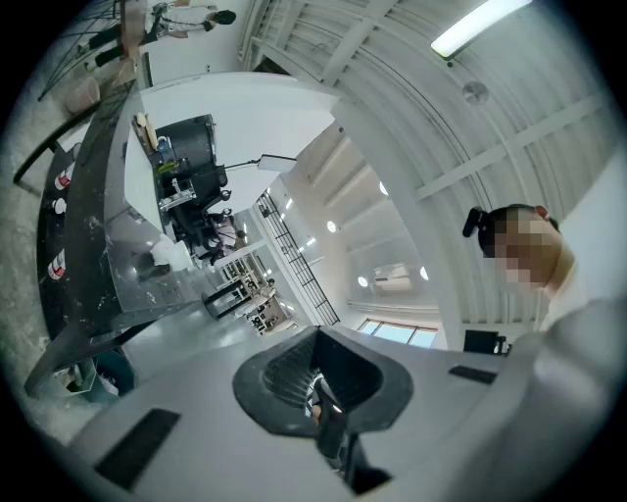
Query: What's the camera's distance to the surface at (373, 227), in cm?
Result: About 593.8cm
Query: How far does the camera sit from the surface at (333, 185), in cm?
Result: About 685.9cm
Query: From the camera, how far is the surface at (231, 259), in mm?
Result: About 5584mm
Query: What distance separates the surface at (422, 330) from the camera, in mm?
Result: About 4152mm
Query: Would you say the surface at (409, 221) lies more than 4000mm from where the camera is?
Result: Nope
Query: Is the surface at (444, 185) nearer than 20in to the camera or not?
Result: Nope
